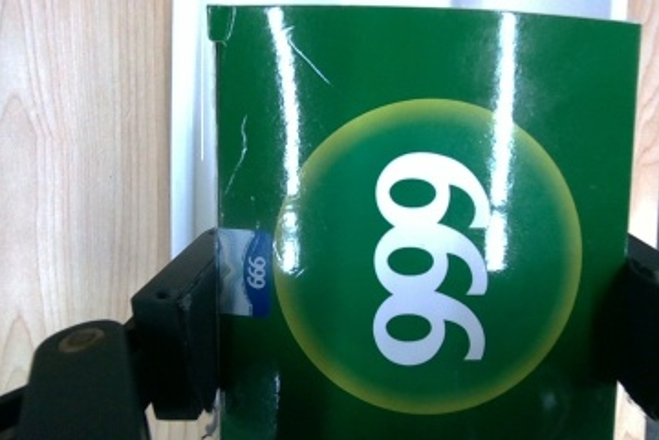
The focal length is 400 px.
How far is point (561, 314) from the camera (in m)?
0.076
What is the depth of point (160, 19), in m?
0.243
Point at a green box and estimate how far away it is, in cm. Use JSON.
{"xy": [427, 125], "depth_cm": 7.1}
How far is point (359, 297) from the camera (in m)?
0.074
